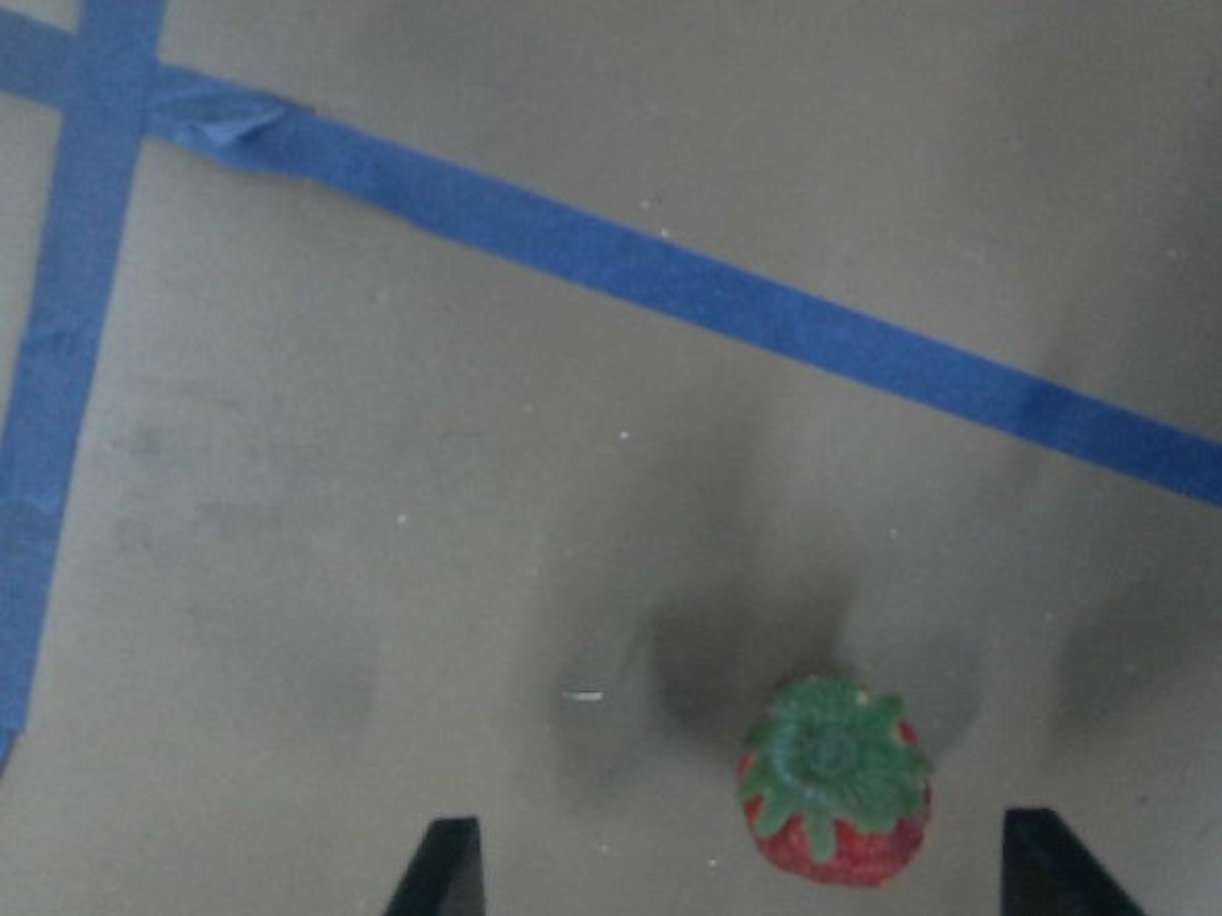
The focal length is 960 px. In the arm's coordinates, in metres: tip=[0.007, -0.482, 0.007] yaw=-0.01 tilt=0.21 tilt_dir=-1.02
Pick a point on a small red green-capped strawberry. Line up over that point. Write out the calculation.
Small red green-capped strawberry: pixel (834, 766)
Where the gripper would land: (724, 797)
Error right in the image ≈ 0.016 m
Error up in the image ≈ 0.014 m
Image right, in the arm's axes = (cos(yaw), sin(yaw)) = (cos(-0.01), sin(-0.01)) = (1.000, -0.010)
Image up, in the arm's axes = (-sin(yaw), cos(yaw)) = (0.010, 1.000)
Move = error right × image right + error up × image up = 0.016 × (1.000, -0.010) + 0.014 × (0.010, 1.000) = (0.016, 0.014) m
Target = tip + move = (0.007, -0.482) + (0.016, 0.014) = (0.023, -0.468) m
Length of the move = √(0.016² + 0.014²) = 0.021 m
Lined up before moving (within 0.02 m)? 0.021 ≥ 0.02, so no
